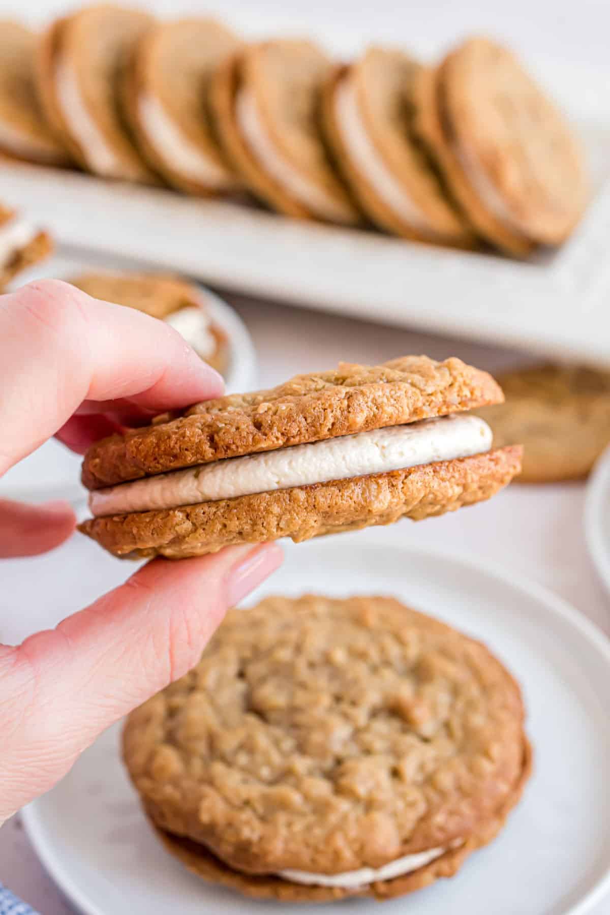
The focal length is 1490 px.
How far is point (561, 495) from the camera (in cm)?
43.1
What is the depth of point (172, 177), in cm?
55.4
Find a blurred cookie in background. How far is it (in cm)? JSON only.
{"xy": [501, 147], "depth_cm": 50.9}
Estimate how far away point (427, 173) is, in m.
0.52
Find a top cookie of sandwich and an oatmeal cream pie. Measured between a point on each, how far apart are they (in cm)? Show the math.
Top cookie of sandwich: pixel (295, 415), depth ≈ 25.3 cm
Oatmeal cream pie: pixel (300, 458), depth ≈ 25.7 cm
Difference across the image ≈ 0.8 cm
Depth difference = 25.7 - 25.3 = 0.4 cm
Distance = sqrt(difference across the image^2 + depth difference^2) = sqrt(0.8^2 + 0.4^2) = 0.9 cm
